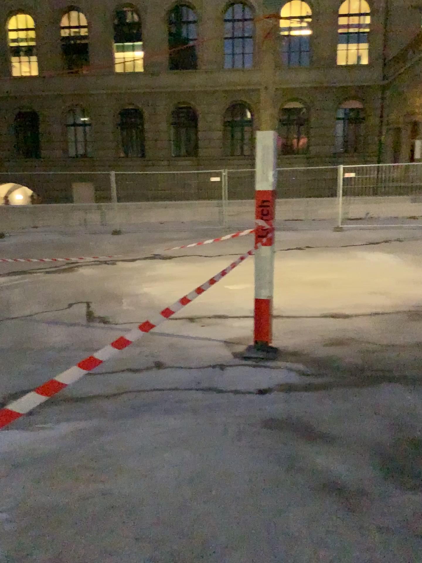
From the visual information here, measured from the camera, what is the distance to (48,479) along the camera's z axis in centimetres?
261

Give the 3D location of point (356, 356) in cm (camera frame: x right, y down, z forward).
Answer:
(132, 73, 421)

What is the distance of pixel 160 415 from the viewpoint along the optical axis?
3.27 meters

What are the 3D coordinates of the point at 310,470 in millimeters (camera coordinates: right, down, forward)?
(550, 1076, 2572)

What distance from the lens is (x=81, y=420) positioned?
323cm

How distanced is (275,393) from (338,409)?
1.64ft

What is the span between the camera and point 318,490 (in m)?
2.41

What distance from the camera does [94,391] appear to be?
3645 millimetres

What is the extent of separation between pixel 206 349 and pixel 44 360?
5.00ft

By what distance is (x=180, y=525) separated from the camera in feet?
7.22

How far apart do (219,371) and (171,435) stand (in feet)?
3.52

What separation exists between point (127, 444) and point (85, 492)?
477 millimetres

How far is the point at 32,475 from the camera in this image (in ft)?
8.71

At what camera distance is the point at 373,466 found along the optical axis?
258cm

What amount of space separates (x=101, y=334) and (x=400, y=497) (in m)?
3.35

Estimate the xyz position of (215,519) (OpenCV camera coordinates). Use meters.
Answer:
(0.03, 1.16, 2.23)

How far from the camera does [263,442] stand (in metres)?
2.88
